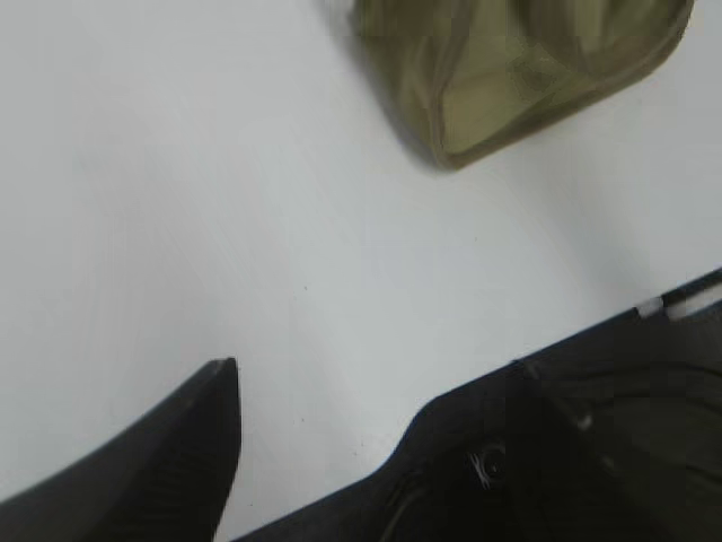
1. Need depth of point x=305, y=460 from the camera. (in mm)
323 millimetres.
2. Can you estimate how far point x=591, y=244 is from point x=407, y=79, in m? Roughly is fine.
0.17 metres.
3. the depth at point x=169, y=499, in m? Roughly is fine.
0.08 metres.
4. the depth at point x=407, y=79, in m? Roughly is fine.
0.37 metres.
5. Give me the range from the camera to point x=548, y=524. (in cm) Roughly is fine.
10 centimetres.
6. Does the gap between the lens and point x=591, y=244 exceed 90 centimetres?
Nope.
